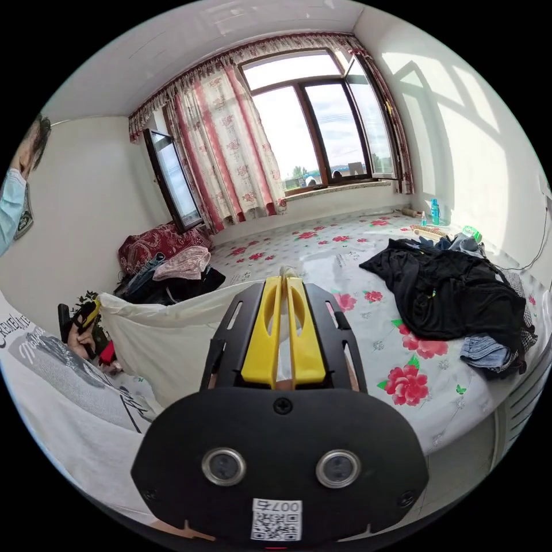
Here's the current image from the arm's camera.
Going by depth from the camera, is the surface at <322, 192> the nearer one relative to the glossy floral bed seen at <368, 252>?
No
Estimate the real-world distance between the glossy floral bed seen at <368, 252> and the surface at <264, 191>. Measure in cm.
About 142.8 cm, straight-line.
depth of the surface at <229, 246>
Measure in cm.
Somewhere near 212.4 cm.
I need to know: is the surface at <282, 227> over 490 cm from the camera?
No
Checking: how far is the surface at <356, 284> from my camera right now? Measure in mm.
Its depth is about 805 mm.
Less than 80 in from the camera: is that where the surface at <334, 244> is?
Yes
